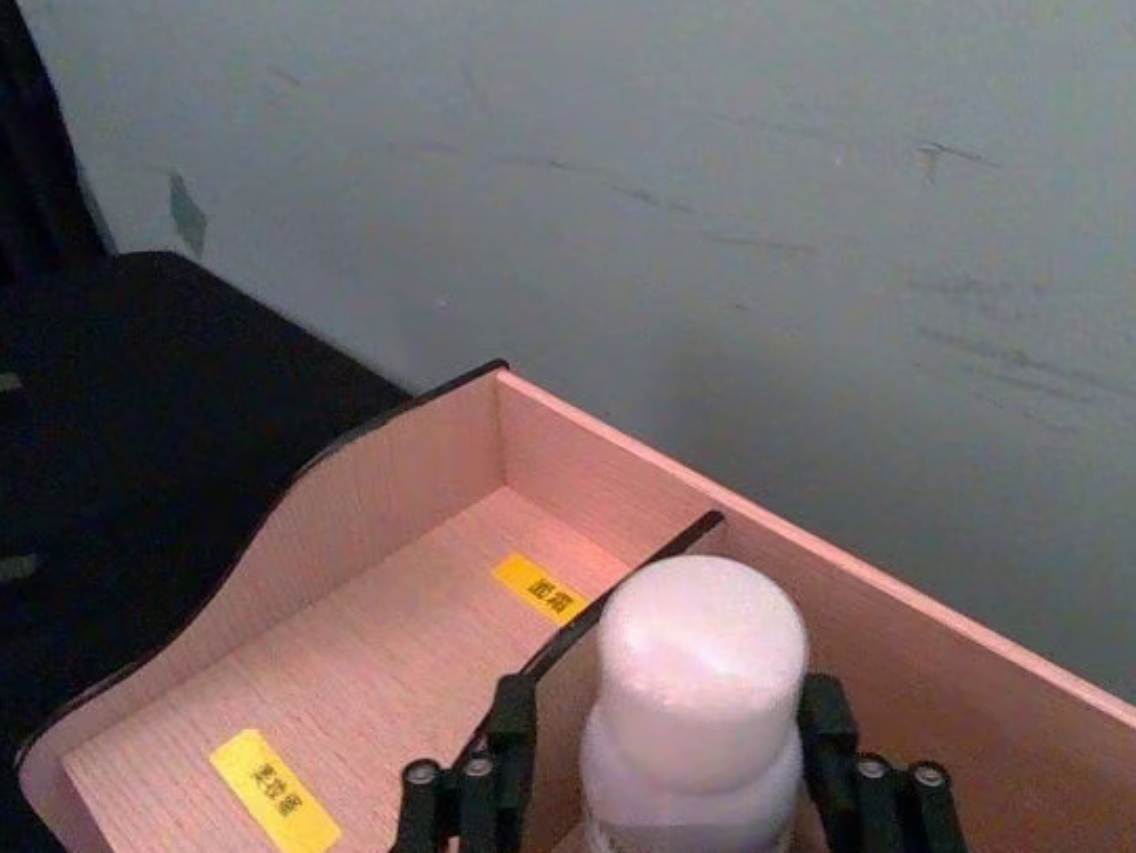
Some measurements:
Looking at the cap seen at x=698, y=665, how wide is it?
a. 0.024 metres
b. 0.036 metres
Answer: b
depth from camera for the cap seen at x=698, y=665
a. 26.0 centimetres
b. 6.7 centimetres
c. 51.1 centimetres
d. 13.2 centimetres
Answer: d
